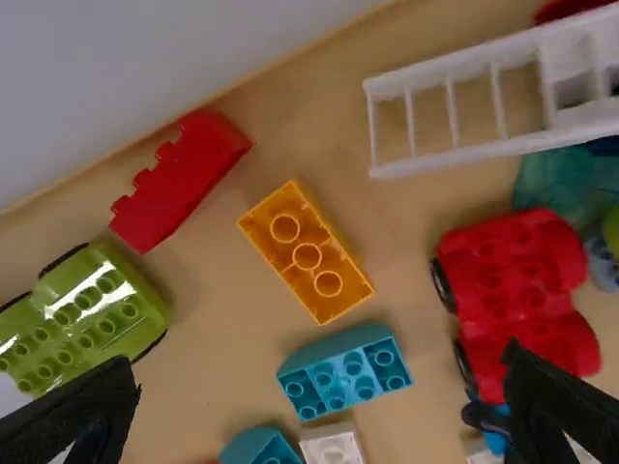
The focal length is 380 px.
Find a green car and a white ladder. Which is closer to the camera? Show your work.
Green car: at (81, 319), depth ~ 18.6 cm
White ladder: at (580, 128), depth ~ 12.6 cm
Depths: 12.6 < 18.6
Answer: white ladder
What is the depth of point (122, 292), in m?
0.183
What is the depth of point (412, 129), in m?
0.151
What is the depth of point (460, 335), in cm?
18.6
